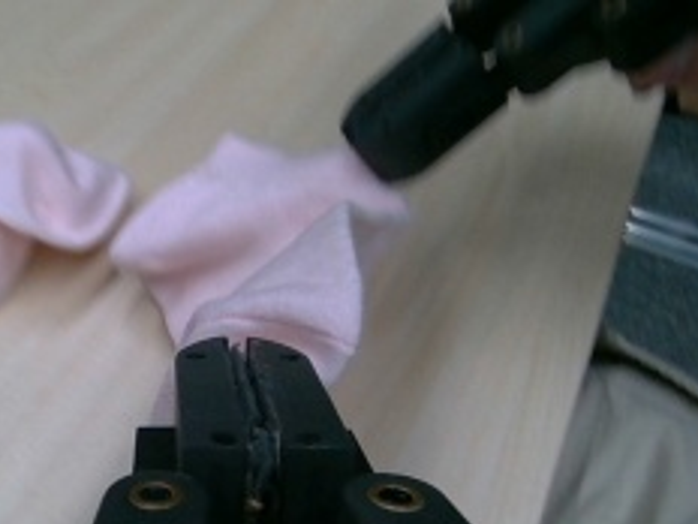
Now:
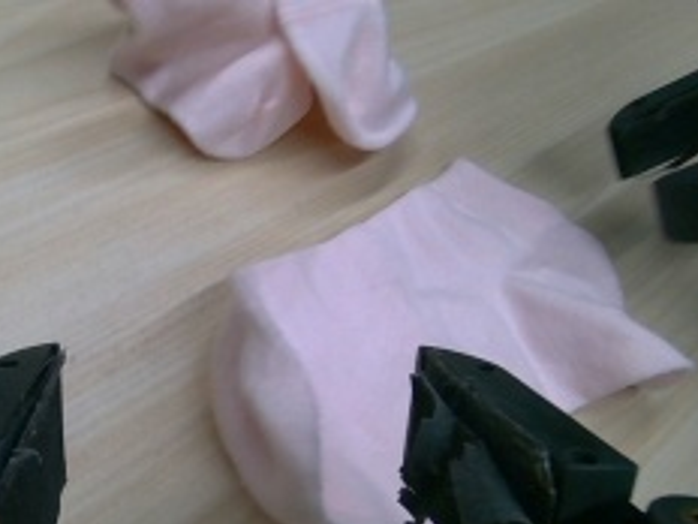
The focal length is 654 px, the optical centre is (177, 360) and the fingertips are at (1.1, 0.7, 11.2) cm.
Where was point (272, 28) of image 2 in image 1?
out of view
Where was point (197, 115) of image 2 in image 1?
out of view
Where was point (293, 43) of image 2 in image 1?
out of view
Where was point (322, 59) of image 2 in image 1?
[4, 205]
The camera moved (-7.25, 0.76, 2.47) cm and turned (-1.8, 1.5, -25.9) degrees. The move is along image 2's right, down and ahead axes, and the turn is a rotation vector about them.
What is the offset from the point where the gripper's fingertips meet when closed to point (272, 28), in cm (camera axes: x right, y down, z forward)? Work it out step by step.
Same point in image 1: out of view, so can't triangulate
Depth ~ 18.5 cm
Right of the camera = (x - centre x) * depth / focal length = (272 - 177) * 18.5 / 654 = 2.7 cm
Down from the camera = (y - centre y) * depth / focal length = (28 - 360) * 18.5 / 654 = -9.4 cm
Offset = (right, down, depth) - fingertips = (2.7, -9.4, 18.5) - (1.1, 0.7, 11.2) = (1.6, -10.1, 7.3) cm
Between the fingers? no
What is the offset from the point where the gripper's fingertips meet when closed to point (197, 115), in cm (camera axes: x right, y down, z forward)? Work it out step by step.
Same point in image 1: out of view, so can't triangulate
Depth ~ 18.9 cm
Right of the camera = (x - centre x) * depth / focal length = (197 - 177) * 18.9 / 654 = 0.6 cm
Down from the camera = (y - centre y) * depth / focal length = (115 - 360) * 18.9 / 654 = -7.1 cm
Offset = (right, down, depth) - fingertips = (0.6, -7.1, 18.9) - (1.1, 0.7, 11.2) = (-0.5, -7.8, 7.7) cm
Between the fingers? no
